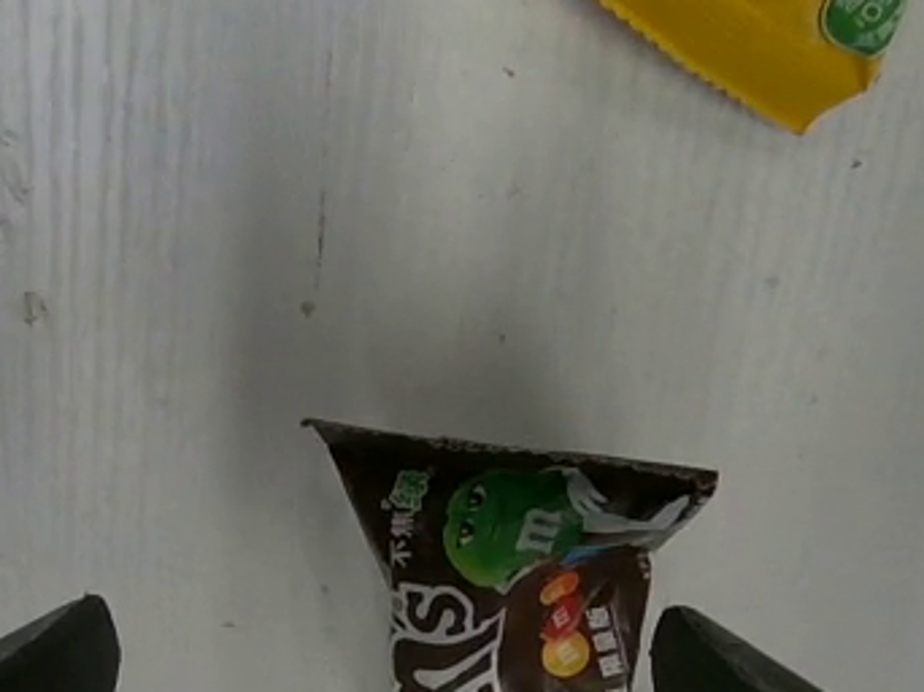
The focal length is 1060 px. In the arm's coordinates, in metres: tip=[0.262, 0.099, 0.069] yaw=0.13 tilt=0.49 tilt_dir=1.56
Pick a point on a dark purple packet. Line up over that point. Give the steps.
Dark purple packet: at (511, 552)
Where the gripper would land: (375, 547)
Error right in the picture ≈ 0.021 m
Error up in the picture ≈ 0.002 m
Picture right, in the arm's axes = (cos(yaw), sin(yaw)) = (cos(0.13), sin(0.13)) = (0.992, 0.130)
Picture up, in the arm's axes = (-sin(yaw), cos(yaw)) = (-0.130, 0.992)
Move = error right × picture right + error up × picture up = 0.021 × (0.992, 0.130) + 0.002 × (-0.130, 0.992) = (0.021, 0.005) m
Target = tip + move = (0.262, 0.099) + (0.021, 0.005) = (0.283, 0.104) m
Length of the move = √(0.021² + 0.005²) = 0.022 m
Lined up already (within 0.02 m)? 0.022 ≥ 0.02, so no
